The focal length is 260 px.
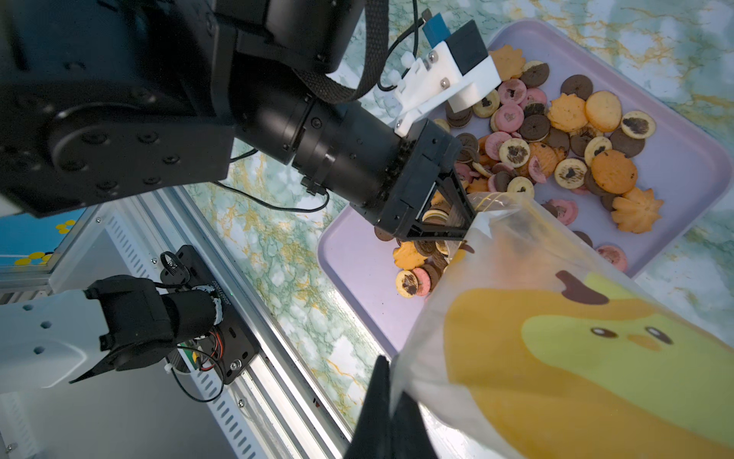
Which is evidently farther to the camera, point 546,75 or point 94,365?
point 546,75

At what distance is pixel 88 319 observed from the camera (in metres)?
0.24

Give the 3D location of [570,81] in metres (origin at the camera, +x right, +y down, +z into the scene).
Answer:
(0.216, -0.154, 0.293)

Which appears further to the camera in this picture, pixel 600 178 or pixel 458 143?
pixel 600 178

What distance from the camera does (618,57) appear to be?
0.949 ft

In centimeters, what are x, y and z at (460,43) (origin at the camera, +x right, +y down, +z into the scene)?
(5.4, -11.5, 17.4)

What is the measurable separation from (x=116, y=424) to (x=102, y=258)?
0.857 ft

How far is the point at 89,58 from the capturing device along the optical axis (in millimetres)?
87

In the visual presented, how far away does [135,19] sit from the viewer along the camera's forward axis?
0.366 feet

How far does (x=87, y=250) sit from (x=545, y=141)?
2.528 ft

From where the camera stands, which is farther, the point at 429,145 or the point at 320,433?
the point at 320,433

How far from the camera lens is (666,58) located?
278 millimetres

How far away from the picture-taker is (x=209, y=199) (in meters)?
0.42

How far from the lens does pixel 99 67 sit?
88 millimetres

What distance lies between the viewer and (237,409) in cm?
36.1

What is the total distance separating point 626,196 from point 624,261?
61 millimetres

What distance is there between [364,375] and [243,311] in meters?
0.20

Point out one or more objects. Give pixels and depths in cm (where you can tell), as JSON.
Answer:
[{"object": "cookies", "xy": [556, 155], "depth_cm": 28.0}, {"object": "bag", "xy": [556, 358]}, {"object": "tray", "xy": [353, 258], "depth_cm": 33.9}]
